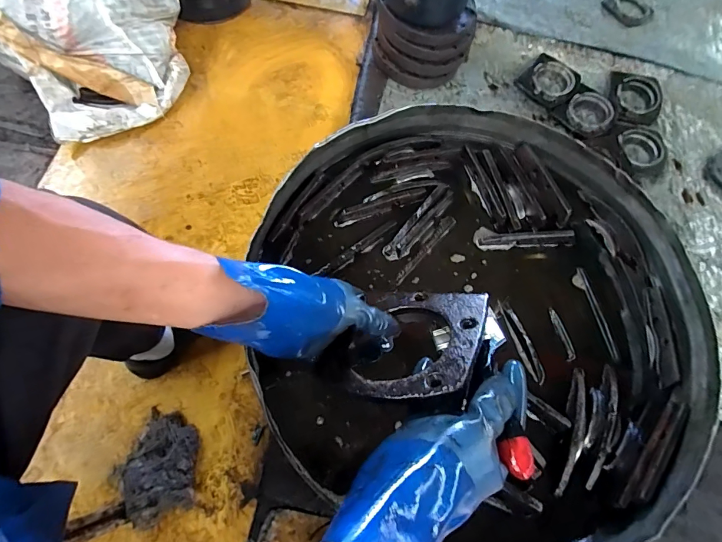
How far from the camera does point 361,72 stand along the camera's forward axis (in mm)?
1153

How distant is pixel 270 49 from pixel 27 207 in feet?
3.474

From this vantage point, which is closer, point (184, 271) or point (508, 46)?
point (184, 271)

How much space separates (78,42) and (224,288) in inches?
37.28

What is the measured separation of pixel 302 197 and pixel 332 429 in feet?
1.012

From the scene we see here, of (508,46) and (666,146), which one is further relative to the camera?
(508,46)

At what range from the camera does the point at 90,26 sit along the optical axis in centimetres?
93.5

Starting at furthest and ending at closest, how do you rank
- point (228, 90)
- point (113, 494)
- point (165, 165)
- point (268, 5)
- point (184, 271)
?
1. point (268, 5)
2. point (228, 90)
3. point (165, 165)
4. point (113, 494)
5. point (184, 271)

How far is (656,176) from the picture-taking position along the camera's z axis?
3.444ft

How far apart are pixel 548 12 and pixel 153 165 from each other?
130.6 centimetres

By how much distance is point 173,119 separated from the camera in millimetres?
1046

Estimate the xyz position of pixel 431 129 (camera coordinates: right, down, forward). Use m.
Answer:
(0.112, -0.225, 0.648)

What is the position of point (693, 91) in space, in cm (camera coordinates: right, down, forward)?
(94.7, -51.1, 116.0)

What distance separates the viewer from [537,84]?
1.168 metres

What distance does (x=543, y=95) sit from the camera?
3.815ft

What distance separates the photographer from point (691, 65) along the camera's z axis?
50.50 inches

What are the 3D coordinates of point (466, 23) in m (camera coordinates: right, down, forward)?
(0.265, -0.625, 1.028)

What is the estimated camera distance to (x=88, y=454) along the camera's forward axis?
74.9 centimetres

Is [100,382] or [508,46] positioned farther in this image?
[508,46]

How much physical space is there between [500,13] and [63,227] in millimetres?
1374

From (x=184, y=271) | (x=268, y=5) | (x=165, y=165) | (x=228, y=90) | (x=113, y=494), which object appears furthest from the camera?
(x=268, y=5)

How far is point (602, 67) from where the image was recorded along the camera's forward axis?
3.853ft

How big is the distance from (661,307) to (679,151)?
79.3cm
